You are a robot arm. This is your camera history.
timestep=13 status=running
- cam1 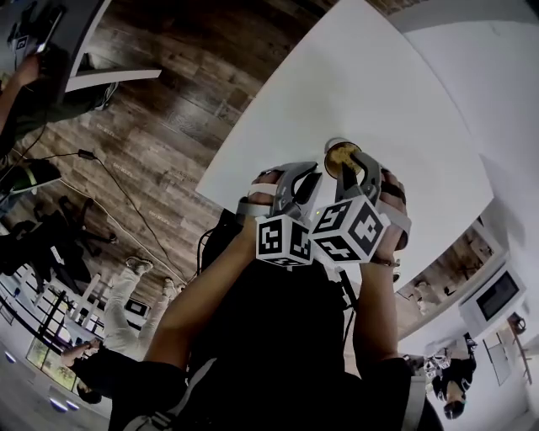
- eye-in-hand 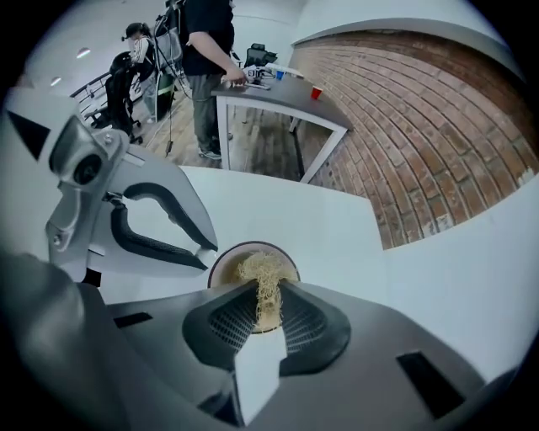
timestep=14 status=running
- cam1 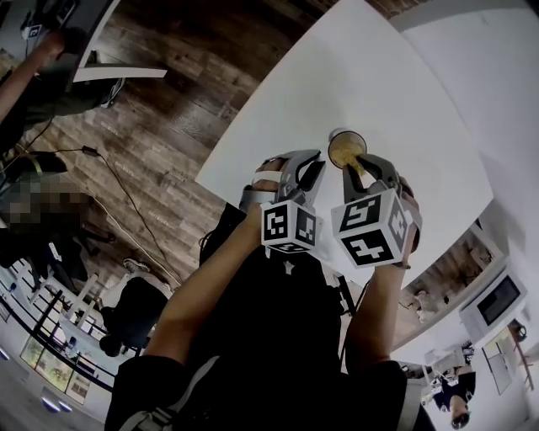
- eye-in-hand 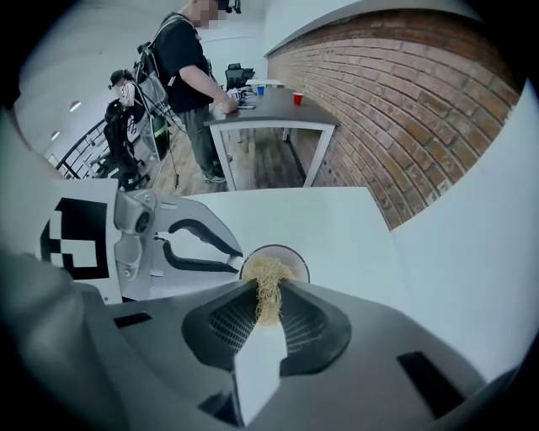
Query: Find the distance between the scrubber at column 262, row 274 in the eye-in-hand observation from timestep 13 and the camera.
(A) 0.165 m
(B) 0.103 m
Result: (B) 0.103 m
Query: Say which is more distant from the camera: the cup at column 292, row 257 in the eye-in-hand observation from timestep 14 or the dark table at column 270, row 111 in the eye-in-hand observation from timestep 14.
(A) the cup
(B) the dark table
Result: (B) the dark table
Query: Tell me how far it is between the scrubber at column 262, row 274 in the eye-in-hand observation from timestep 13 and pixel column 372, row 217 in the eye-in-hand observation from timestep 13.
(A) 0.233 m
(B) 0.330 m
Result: (B) 0.330 m
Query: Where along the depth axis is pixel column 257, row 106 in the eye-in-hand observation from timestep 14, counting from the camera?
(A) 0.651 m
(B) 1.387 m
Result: (A) 0.651 m
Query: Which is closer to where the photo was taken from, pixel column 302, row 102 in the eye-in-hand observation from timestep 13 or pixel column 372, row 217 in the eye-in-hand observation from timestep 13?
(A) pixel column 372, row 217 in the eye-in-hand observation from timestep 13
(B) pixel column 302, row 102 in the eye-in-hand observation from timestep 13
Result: (A) pixel column 372, row 217 in the eye-in-hand observation from timestep 13
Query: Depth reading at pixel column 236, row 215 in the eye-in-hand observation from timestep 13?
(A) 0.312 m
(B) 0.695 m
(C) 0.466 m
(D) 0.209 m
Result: (D) 0.209 m
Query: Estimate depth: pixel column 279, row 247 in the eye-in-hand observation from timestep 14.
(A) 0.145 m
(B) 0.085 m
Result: (A) 0.145 m
